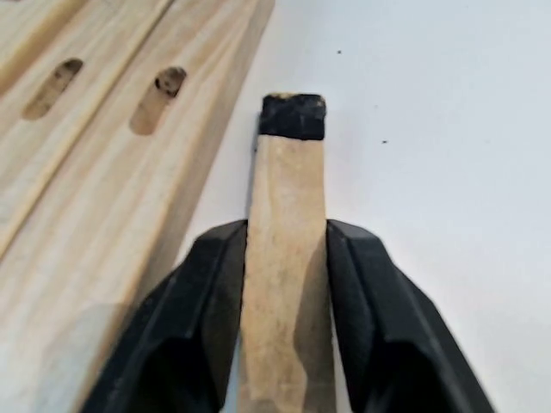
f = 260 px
Operator: For this image, determine the depth of the thin wooden crossbar at (288, 198).
a) 43.9 cm
b) 9.6 cm
c) 20.5 cm
Robot: b)
Operator: Assess if pixel (75, 97) is at a larger distance from the camera than pixel (217, 258).
a) No
b) Yes
Robot: b)
Operator: Depth of pixel (222, 117) from the viewer?
a) 6.0 cm
b) 19.8 cm
c) 10.9 cm
Robot: c)
Operator: Determine whether pixel (25, 112) or pixel (380, 260) is closer to the camera.
a) pixel (25, 112)
b) pixel (380, 260)
Robot: b)
Operator: If I drew a straight line from pixel (217, 258) to the slotted leg at (129, 171), how long would it be?
a) 4.7 cm
b) 2.3 cm
Robot: a)
Operator: Give me the range from the camera to the slotted leg at (129, 171).
a) 4.8 cm
b) 9.0 cm
c) 17.0 cm
d) 32.2 cm
Robot: b)
